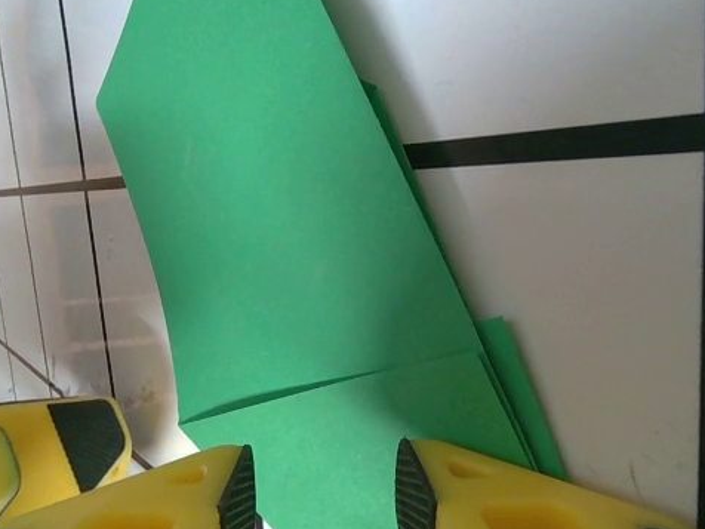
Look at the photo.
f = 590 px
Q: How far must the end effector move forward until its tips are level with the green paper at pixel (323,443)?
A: 19 millimetres.
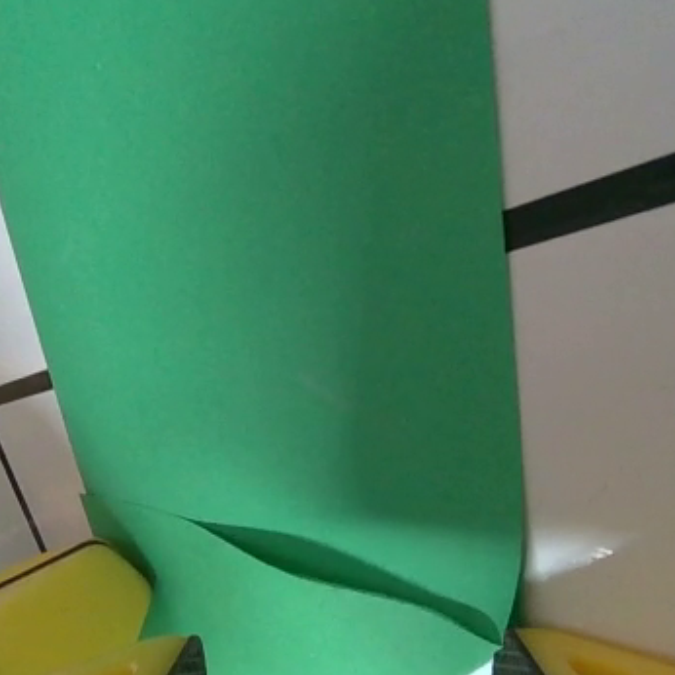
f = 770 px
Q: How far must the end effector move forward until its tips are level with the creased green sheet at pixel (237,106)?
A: 30 millimetres.
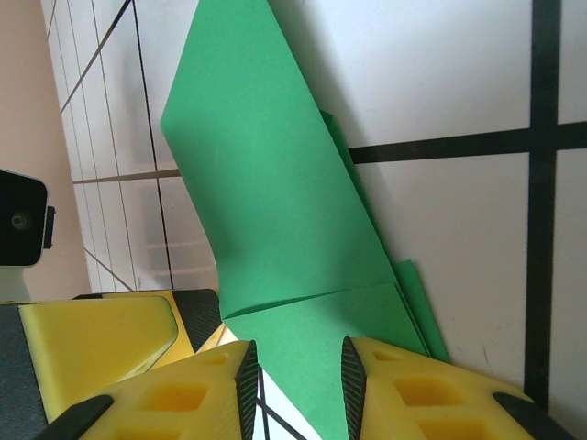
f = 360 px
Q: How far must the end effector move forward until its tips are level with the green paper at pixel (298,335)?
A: 19 millimetres.
